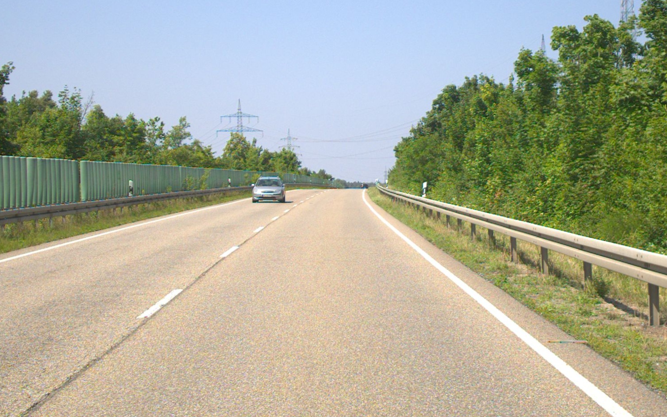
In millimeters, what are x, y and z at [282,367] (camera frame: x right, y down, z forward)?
(-403, 1249, 12210)

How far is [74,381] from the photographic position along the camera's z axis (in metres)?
11.2

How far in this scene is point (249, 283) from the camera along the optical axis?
21320 mm

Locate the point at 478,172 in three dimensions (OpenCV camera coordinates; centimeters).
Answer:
(751, -184, 7986)

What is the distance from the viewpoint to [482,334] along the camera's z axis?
14.8m

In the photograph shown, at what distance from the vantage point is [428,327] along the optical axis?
50.6 ft

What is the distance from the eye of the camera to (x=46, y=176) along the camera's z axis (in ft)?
125

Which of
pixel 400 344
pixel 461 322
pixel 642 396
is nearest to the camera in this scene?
pixel 642 396

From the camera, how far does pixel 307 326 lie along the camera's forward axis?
50.0 ft

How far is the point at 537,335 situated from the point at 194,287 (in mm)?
6569

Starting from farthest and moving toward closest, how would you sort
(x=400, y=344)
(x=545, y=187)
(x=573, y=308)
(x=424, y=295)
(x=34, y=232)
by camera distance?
(x=545, y=187) > (x=34, y=232) > (x=424, y=295) > (x=573, y=308) > (x=400, y=344)

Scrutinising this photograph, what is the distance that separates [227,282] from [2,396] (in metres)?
10.7

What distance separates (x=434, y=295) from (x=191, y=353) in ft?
23.6

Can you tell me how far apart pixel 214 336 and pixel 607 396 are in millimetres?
4676

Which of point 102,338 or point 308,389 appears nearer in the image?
point 308,389

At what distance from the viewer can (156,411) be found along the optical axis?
32.4 ft

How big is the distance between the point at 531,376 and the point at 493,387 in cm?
62

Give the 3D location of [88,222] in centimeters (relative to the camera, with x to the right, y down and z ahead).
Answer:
(-629, 35, 3949)

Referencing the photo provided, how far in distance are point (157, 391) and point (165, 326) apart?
180 inches

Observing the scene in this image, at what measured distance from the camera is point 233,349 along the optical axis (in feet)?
43.8

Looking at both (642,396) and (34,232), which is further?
(34,232)

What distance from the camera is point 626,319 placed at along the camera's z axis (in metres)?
16.8

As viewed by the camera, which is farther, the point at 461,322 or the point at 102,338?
the point at 461,322
